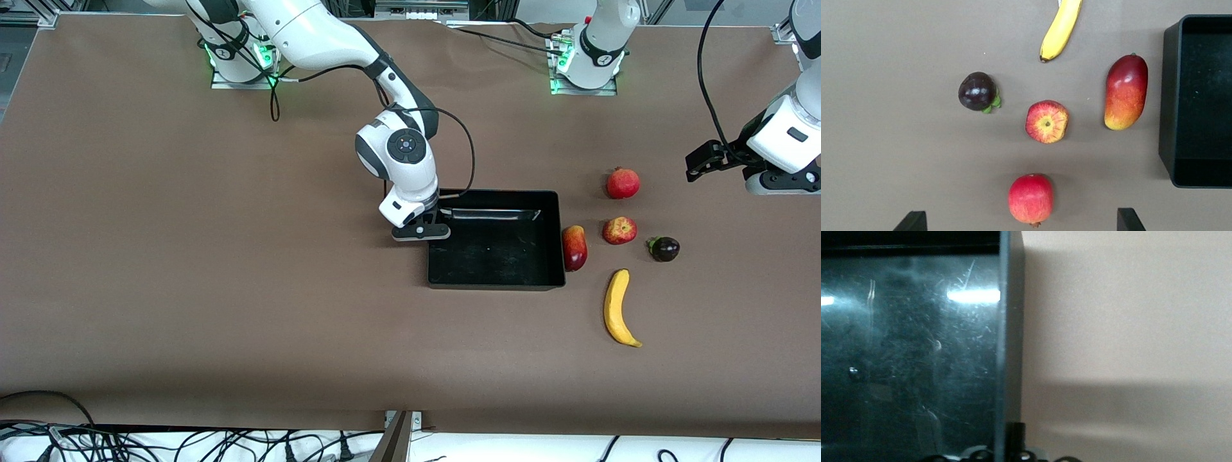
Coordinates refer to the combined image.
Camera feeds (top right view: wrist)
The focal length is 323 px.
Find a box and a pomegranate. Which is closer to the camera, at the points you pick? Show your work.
Box: pixel (1175, 100), depth ≈ 42.2 cm
Pomegranate: pixel (1032, 199), depth ≈ 50.5 cm
Depths: 42.2 < 50.5
Closer: box
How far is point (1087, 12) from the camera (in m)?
0.521
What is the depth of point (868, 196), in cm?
59.3
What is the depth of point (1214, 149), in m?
0.536
